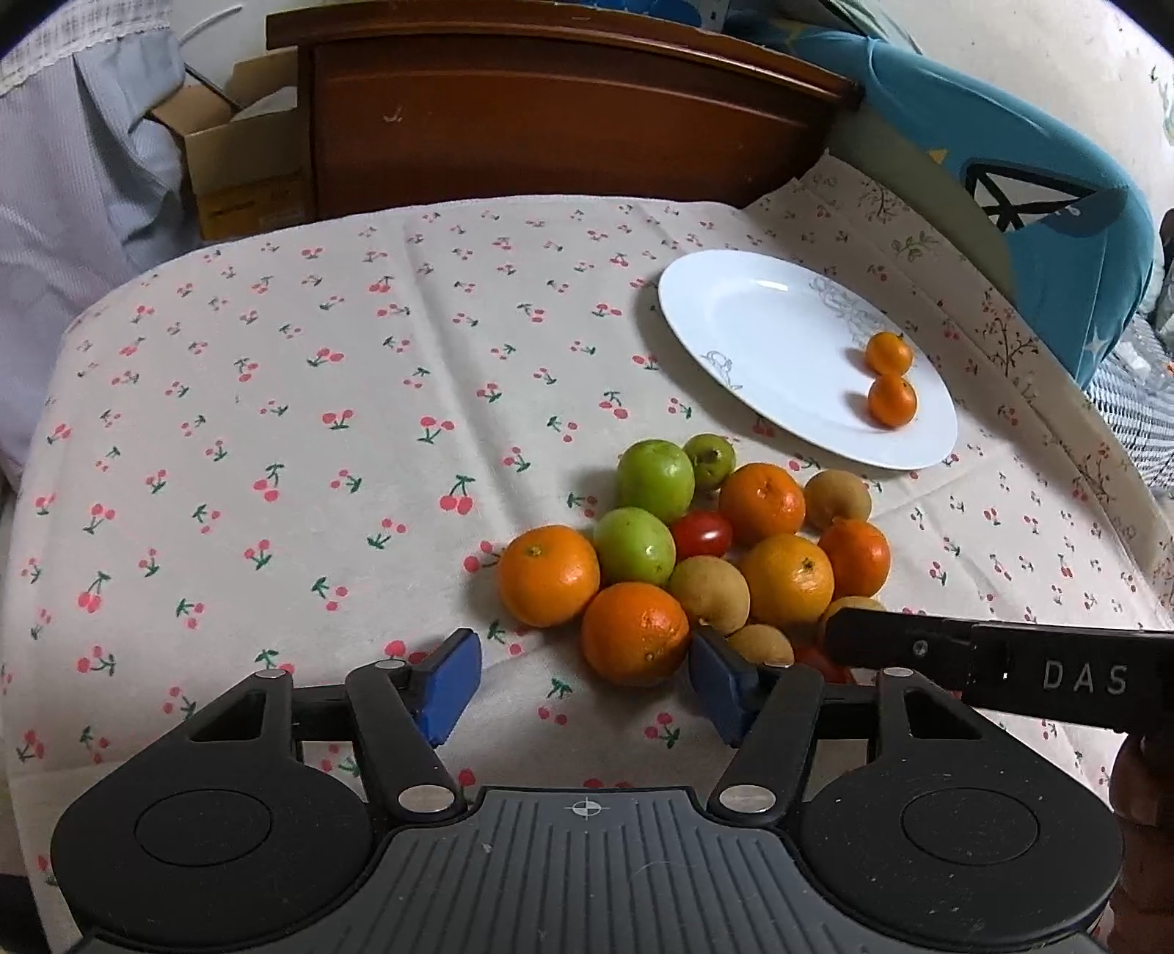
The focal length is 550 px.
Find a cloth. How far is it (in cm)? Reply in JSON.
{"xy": [257, 404], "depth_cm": 21.0}
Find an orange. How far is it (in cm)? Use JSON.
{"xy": [637, 632], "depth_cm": 15.5}
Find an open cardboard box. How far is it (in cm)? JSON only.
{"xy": [235, 169], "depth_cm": 37.8}
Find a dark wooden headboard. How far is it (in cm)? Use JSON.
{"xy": [558, 125], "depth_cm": 35.4}
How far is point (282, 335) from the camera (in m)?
0.24
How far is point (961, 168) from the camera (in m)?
0.28
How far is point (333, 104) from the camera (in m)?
0.28
